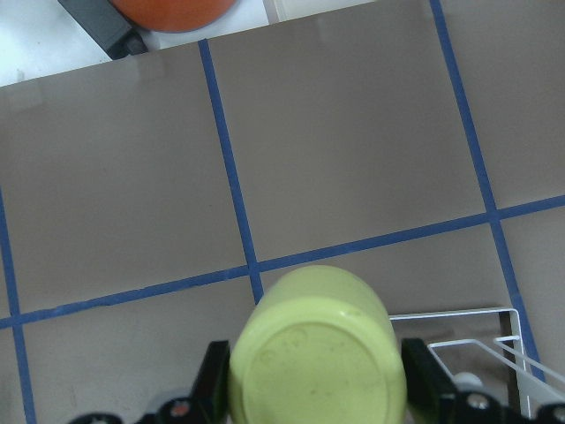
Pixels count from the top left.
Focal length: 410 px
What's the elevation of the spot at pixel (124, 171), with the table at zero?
0.000 m.

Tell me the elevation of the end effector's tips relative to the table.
0.233 m.

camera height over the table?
0.398 m.

